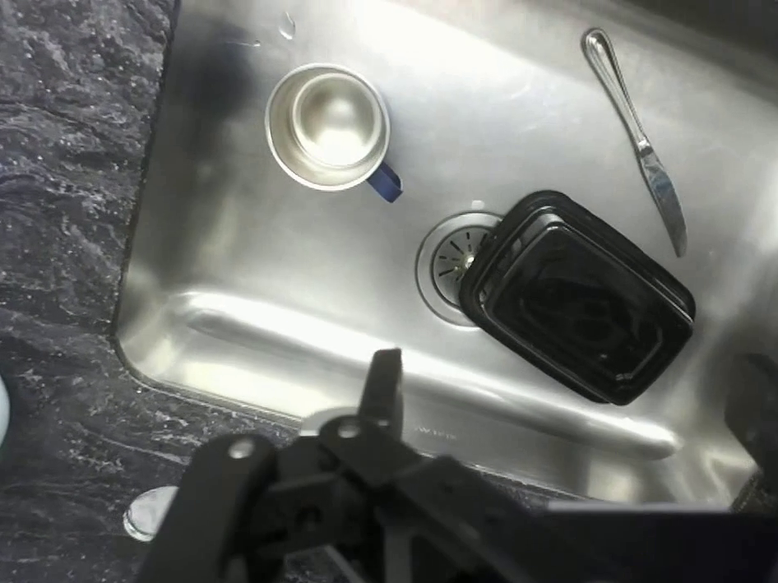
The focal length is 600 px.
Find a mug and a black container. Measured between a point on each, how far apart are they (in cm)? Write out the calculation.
Mug: at (325, 112), depth: about 50.3 cm
Black container: at (567, 293), depth: about 55.1 cm
Gap in the image plane: about 25.9 cm
Depth gap = 55.1 - 50.3 = 4.8 cm
Distance = sqrt(gap in the image plane^2 + depth gap^2) = sqrt(25.9^2 + 4.8^2) = 26.3 cm
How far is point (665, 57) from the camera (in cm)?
51.8
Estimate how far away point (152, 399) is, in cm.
44.9
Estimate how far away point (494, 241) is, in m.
0.559
